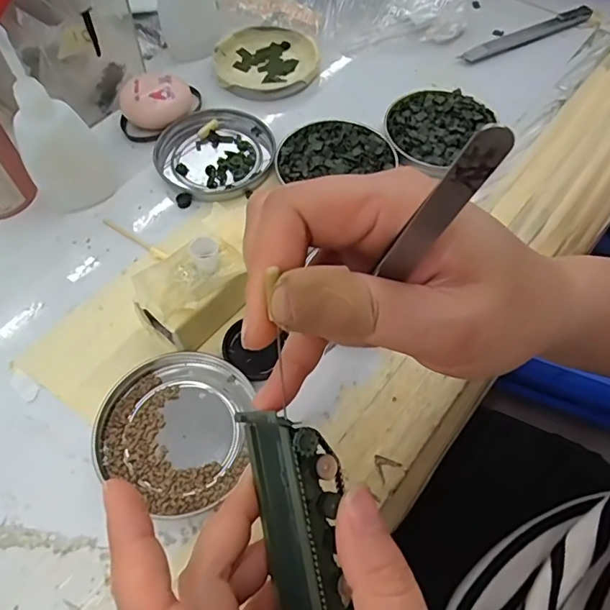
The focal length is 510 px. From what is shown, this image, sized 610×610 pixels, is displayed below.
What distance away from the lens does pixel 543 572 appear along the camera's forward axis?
308 millimetres

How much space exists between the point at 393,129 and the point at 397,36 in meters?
0.106

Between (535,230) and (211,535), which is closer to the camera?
(211,535)

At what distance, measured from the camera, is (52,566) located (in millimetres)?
226

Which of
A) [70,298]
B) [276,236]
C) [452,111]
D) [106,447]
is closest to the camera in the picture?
[276,236]

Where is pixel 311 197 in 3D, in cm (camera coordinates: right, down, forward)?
(0.2, -3.1, 15.0)

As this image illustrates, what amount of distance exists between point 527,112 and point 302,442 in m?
0.327

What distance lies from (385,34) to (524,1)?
0.144m

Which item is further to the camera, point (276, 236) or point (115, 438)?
point (115, 438)

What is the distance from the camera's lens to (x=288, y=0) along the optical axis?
415 mm

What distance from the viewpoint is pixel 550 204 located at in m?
0.322

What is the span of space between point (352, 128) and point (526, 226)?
13.3 cm

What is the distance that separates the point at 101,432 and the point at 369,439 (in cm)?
13.2

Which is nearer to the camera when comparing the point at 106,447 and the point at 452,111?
the point at 106,447

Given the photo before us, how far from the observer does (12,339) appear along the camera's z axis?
0.282m

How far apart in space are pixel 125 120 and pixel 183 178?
0.222 feet

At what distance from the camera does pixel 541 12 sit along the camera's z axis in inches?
17.27

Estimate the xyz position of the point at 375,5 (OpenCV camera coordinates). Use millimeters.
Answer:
(57, -243, 415)

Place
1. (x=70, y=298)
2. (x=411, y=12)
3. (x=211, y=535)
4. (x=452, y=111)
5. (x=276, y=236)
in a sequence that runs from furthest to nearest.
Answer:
(x=411, y=12) → (x=452, y=111) → (x=70, y=298) → (x=211, y=535) → (x=276, y=236)

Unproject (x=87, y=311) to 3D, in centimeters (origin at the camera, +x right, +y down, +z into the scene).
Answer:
(-12.4, 0.3, 29.2)

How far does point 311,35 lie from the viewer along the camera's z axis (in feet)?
1.329

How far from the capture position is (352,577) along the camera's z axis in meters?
0.155

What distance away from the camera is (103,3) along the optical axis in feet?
1.106
